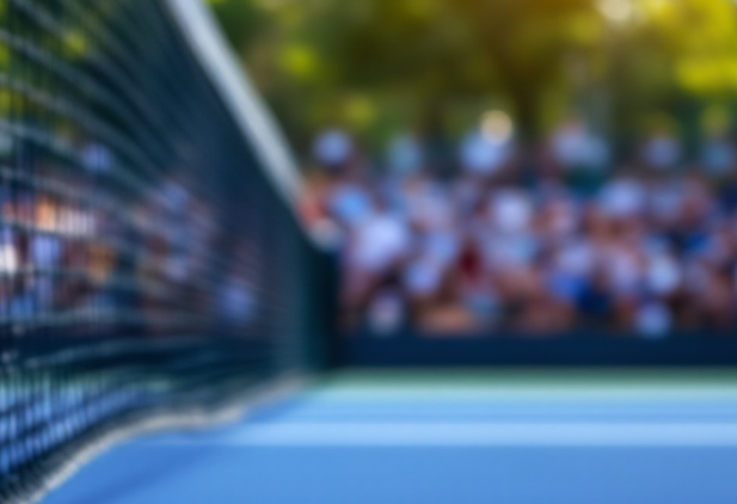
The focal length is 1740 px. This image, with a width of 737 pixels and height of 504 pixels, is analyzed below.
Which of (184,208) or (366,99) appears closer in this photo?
(184,208)

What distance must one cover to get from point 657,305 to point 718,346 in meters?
0.93

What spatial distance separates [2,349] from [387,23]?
26.5 metres

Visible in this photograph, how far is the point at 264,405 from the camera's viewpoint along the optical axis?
26.4 ft

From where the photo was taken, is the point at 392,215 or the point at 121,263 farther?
the point at 392,215

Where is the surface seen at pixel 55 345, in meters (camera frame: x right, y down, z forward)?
(-0.91, 0.27, 4.99)

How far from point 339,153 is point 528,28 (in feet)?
44.8

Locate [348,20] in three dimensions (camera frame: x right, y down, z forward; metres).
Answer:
(-0.34, -3.92, 29.50)

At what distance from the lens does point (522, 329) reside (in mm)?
13593

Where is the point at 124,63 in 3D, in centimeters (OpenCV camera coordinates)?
(-78, -60, 550)

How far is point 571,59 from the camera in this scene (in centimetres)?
3035

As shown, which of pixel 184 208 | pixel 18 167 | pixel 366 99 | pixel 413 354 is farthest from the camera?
pixel 366 99

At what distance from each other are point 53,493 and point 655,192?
36.7 ft

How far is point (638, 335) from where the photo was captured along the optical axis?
41.8ft

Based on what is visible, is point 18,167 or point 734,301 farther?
point 734,301

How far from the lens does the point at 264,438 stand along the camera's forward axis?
571 cm

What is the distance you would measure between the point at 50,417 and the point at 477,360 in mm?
8536

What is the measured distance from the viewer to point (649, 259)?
45.3ft

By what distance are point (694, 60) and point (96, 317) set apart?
91.7 feet

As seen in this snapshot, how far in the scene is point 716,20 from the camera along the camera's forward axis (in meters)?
31.5

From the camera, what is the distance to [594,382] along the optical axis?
11.8 m

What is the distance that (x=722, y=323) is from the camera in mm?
13390

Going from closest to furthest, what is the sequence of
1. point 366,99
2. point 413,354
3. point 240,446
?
1. point 240,446
2. point 413,354
3. point 366,99
